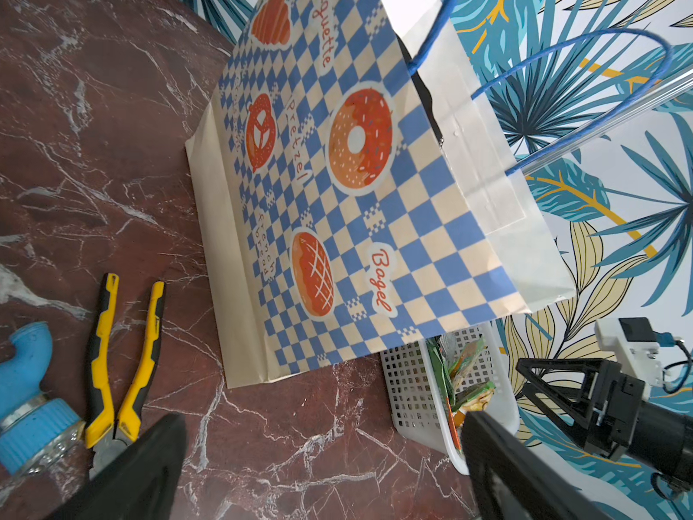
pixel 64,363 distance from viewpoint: 206 mm
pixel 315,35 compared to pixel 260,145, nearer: pixel 315,35
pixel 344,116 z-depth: 155 mm
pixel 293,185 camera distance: 190 mm
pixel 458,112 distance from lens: 292 mm
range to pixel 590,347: 710 mm
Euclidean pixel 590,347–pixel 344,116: 825 mm
